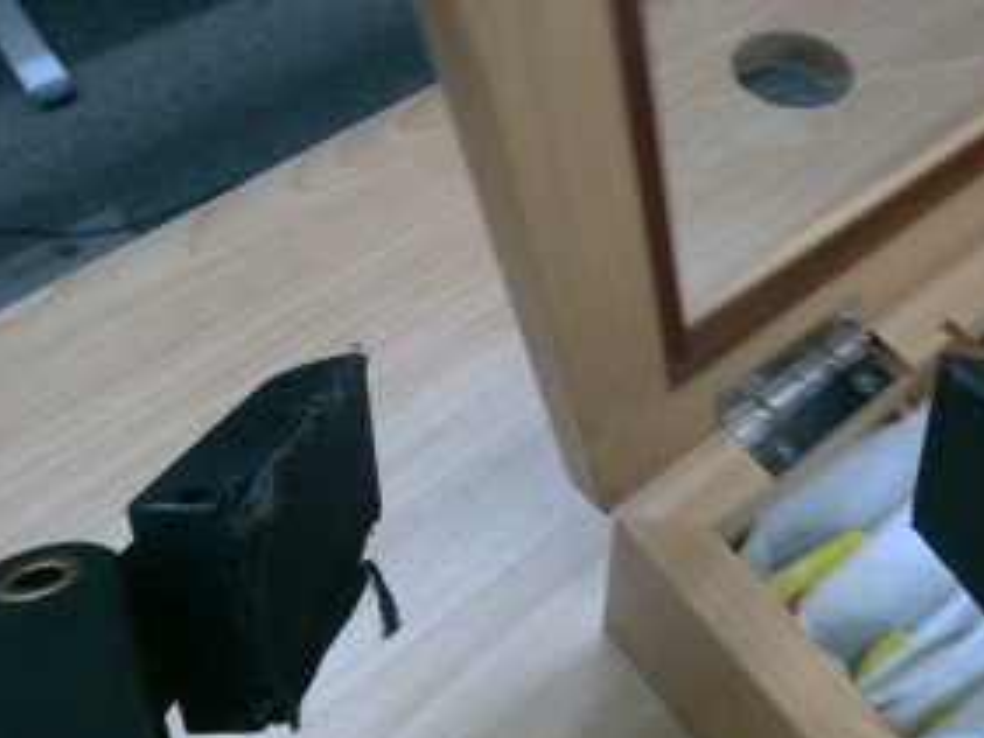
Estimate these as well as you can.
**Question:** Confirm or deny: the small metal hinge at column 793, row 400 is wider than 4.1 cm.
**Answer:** no

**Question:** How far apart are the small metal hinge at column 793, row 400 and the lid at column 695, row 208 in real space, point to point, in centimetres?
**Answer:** 14 cm

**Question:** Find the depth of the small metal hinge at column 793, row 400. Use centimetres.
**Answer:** 14 cm

